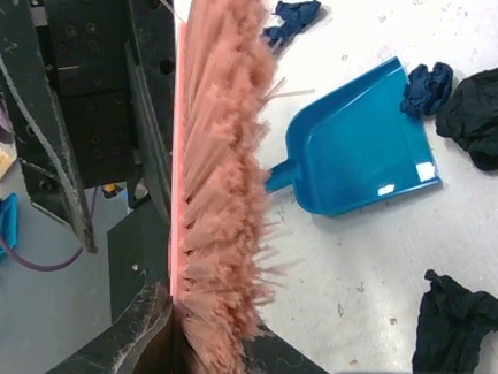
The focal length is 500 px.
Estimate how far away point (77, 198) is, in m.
0.209
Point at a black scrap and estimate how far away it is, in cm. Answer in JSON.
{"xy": [460, 313], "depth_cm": 31.2}
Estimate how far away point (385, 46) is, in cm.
44.5
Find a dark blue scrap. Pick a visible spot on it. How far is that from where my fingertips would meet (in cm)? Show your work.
Where the fingertips would meet: pixel (190, 298), depth ≈ 14.9 cm
Dark blue scrap: pixel (429, 83), depth ≈ 38.0 cm
Ahead = object depth - fingertip depth = 38.0 - 14.9 = 23.1 cm
Right of the fingertips ≈ 17.8 cm
Down from the fingertips ≈ -13.6 cm
Total distance = √(ahead² + right² + down²) = √(23.1² + 17.8² + (-13.6)²) = 32.2 cm
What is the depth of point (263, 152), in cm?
51.9
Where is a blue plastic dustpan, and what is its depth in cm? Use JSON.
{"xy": [358, 152], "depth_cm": 42.8}
